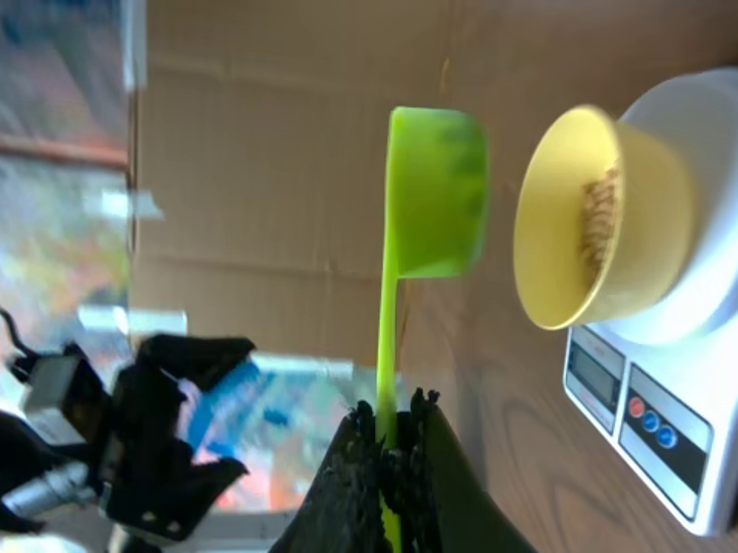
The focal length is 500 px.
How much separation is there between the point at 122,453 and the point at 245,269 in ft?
2.457

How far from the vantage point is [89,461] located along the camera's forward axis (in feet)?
1.105

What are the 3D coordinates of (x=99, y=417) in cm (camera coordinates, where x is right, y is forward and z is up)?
(-17.9, 33.3, -9.3)

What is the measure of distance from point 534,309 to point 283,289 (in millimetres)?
845

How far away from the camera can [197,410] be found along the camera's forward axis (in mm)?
1163

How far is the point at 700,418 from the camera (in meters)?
0.233

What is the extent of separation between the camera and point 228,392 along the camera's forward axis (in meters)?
1.152

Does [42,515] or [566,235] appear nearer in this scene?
[566,235]

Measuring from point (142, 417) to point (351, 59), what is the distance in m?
0.809

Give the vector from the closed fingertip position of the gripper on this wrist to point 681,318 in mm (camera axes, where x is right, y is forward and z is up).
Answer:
(147, 137, 14)

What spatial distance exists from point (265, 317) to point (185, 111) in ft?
1.475

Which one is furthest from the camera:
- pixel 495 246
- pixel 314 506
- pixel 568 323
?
pixel 495 246

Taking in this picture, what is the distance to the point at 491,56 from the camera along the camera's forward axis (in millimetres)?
697

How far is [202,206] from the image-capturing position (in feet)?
3.356

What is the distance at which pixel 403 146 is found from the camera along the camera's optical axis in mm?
118

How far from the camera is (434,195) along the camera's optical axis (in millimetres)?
116

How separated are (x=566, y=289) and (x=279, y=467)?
1079 millimetres

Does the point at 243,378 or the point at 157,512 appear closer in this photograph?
the point at 157,512

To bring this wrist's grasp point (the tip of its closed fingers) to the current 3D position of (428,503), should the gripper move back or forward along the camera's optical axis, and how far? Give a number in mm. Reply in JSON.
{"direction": "back", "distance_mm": 32}

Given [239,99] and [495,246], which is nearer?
[495,246]

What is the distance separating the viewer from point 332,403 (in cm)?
117.7

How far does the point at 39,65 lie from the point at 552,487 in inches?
43.87

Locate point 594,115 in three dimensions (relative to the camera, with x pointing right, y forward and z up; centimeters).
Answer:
(12.1, 26.3, 8.6)

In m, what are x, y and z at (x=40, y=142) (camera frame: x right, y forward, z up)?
(-0.649, 0.989, 0.267)

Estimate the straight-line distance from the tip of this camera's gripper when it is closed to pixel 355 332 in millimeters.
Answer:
1035

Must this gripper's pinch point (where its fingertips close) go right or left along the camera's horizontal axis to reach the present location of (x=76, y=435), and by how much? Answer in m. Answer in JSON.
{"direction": "left", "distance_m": 0.181}

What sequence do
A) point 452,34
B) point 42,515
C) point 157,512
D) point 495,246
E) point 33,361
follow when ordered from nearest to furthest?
point 157,512
point 33,361
point 42,515
point 495,246
point 452,34
